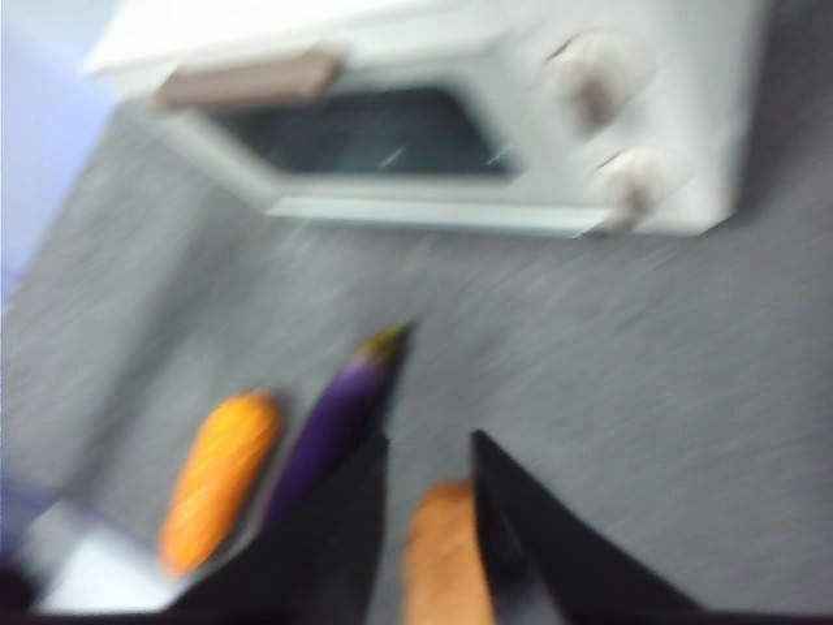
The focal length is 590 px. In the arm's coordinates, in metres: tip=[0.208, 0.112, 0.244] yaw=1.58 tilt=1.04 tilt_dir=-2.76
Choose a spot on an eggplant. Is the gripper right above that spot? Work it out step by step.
Eggplant: pixel (332, 422)
Going straight down, the gripper lands at: (663, 583)
Error right in the image: about -0.175 m
Error up in the image: about 0.098 m
Image right, in the arm's axes = (cos(yaw), sin(yaw)) = (cos(1.58), sin(1.58)) = (-0.009, 1.000)
Image up, in the arm's axes = (-sin(yaw), cos(yaw)) = (-1.000, -0.009)
Move = error right * image right + error up * image up = -0.175 * (-0.009, 1.000) + 0.098 * (-1.000, -0.009) = (-0.096, -0.176) m
Target = tip + move = (0.208, 0.112) + (-0.096, -0.176) = (0.112, -0.064) m
Length of the move = sqrt((-0.096)^2 + (-0.176)^2) = 0.200 m
Lined up (within 0.02 m)? 0.200 >= 0.02, so no
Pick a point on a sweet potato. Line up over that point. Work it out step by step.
Sweet potato: pixel (444, 568)
Going straight down, the gripper lands at: (663, 583)
Error right in the image: about -0.089 m
Error up in the image: about 0.005 m
Image right, in the arm's axes = (cos(yaw), sin(yaw)) = (cos(1.58), sin(1.58)) = (-0.009, 1.000)
Image up, in the arm's axes = (-sin(yaw), cos(yaw)) = (-1.000, -0.009)
Move = error right * image right + error up * image up = -0.089 * (-0.009, 1.000) + 0.005 * (-1.000, -0.009) = (-0.004, -0.089) m
Target = tip + move = (0.208, 0.112) + (-0.004, -0.089) = (0.204, 0.023) m
Length of the move = sqrt((-0.004)^2 + (-0.089)^2) = 0.089 m
Lined up before moving (within 0.02 m)? 0.089 >= 0.02, so no
